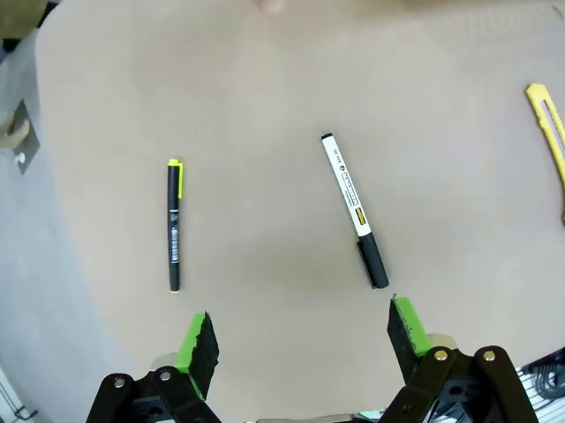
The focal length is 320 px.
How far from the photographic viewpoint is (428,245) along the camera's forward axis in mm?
267

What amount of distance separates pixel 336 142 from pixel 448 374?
0.705 feet

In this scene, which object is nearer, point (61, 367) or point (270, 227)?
point (270, 227)

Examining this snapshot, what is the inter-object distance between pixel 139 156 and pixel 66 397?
7.826 feet

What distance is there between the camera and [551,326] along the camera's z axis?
25.7 centimetres

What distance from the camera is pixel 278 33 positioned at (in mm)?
250

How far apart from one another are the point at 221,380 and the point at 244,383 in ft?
0.094

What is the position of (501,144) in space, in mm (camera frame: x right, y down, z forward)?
(194, -72, 235)

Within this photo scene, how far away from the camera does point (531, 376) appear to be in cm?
41.3

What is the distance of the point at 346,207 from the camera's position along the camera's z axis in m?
0.274

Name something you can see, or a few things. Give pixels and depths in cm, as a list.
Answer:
- slim black marker (353,207): 27.1 cm

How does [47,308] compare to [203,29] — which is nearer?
[203,29]

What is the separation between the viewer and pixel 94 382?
5.016 feet

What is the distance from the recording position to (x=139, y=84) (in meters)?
0.282

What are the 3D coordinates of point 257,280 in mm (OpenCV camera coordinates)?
(-28, 54, 304)

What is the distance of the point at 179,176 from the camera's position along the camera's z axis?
29.0cm

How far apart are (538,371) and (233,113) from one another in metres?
0.635

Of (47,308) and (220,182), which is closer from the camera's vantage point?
(220,182)
